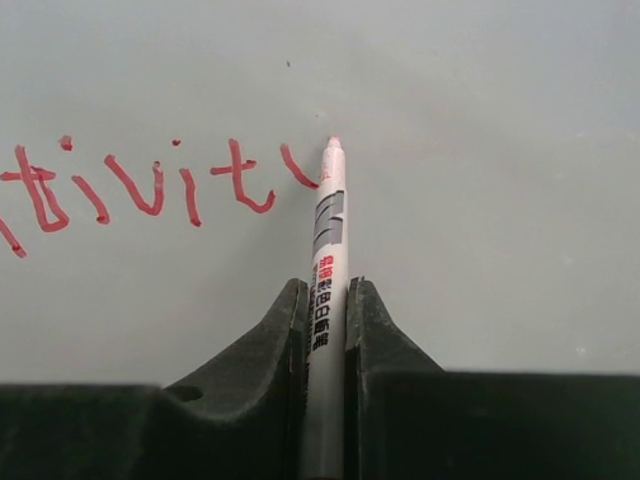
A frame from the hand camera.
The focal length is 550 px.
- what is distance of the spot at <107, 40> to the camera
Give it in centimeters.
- Around 18.0 cm.
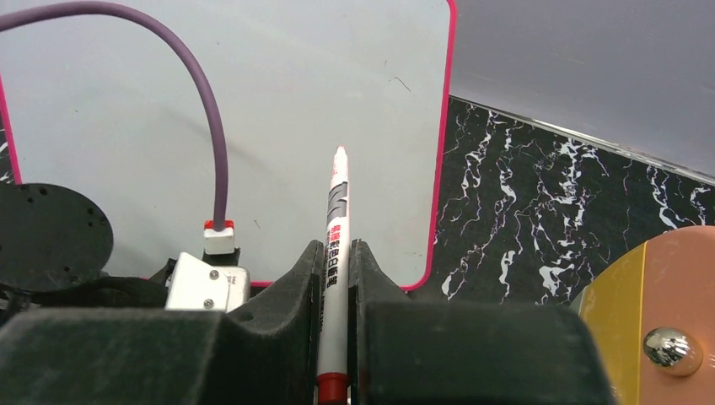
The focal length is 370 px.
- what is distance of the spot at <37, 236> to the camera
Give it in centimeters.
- Around 17.4 cm.
